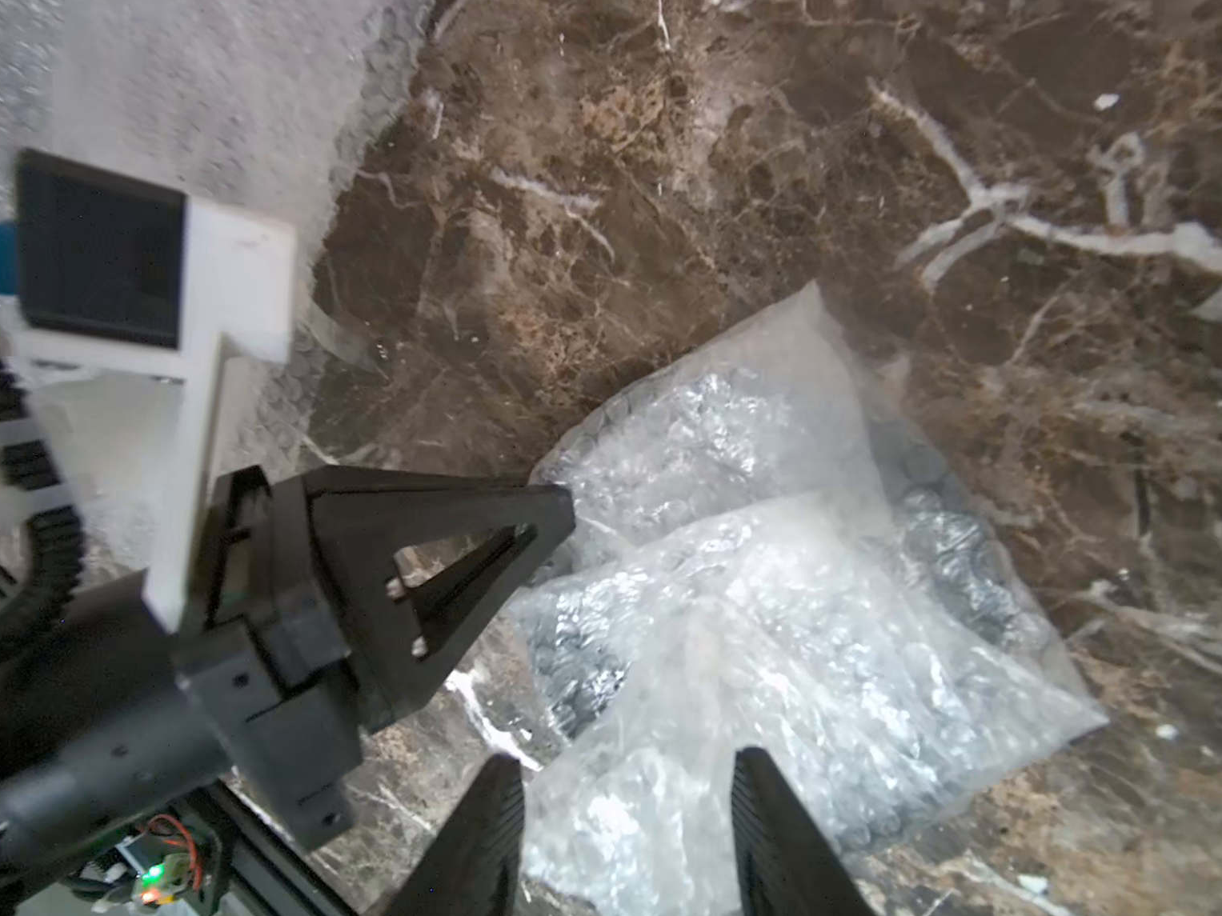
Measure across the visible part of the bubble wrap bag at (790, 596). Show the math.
Real size: about 15.2 cm
Edge pixels: (560, 726), (967, 498)
Size in the image = sqrt((967 - 560)^2 + (726 - 498)^2) = 467 px
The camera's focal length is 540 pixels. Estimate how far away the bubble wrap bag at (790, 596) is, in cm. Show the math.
Depth = focal length * real size / size in the image = 540 * 15.2 / 467 = 17.6 cm
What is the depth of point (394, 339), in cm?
23.4
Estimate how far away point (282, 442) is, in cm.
26.2
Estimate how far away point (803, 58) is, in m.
0.160
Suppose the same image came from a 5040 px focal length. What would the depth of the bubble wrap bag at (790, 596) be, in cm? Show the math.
Depth = focal length * real size / size in the image = 5040 * 15.2 / 467 = 164.0 cm
